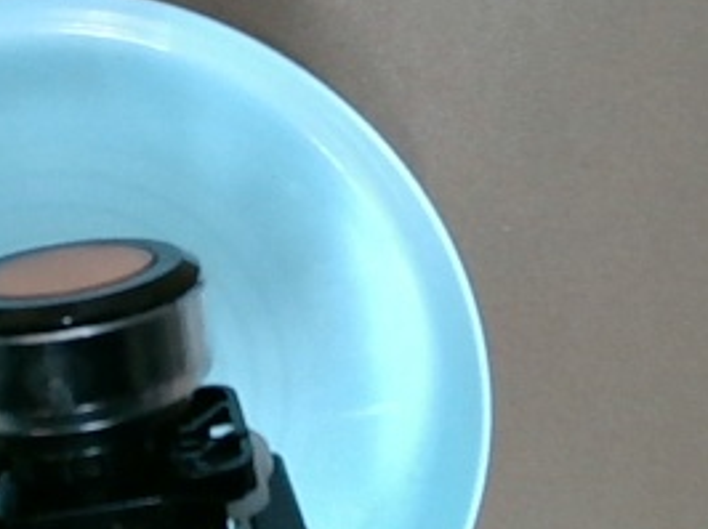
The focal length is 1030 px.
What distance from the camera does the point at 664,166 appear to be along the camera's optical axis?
0.762 ft

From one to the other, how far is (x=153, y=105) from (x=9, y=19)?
0.034 meters

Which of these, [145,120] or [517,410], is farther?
[517,410]

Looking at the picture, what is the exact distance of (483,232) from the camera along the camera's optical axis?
0.233 m

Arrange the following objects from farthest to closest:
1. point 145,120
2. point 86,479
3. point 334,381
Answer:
point 334,381, point 145,120, point 86,479

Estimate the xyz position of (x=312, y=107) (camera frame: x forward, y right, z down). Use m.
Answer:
(0.208, -0.009, -0.032)

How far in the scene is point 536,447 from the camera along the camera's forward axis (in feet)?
0.821

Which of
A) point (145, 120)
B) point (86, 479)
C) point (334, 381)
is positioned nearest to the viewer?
point (86, 479)

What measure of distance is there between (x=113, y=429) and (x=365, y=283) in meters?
0.104

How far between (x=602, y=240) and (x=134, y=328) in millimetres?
134

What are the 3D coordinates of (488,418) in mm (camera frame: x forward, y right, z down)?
(225, 27, 31)

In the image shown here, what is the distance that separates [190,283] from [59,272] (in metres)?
0.020

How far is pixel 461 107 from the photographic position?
224 millimetres

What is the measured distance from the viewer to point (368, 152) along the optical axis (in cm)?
21.1

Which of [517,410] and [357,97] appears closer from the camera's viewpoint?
[357,97]

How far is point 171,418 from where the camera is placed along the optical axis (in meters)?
0.138

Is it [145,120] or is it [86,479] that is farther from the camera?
[145,120]

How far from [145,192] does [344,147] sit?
44 millimetres

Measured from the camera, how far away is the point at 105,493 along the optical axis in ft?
0.425

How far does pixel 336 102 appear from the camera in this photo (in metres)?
0.204

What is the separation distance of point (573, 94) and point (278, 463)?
111 millimetres

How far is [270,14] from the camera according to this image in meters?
0.213

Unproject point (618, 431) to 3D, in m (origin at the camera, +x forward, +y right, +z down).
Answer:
(0.251, 0.058, 0.037)
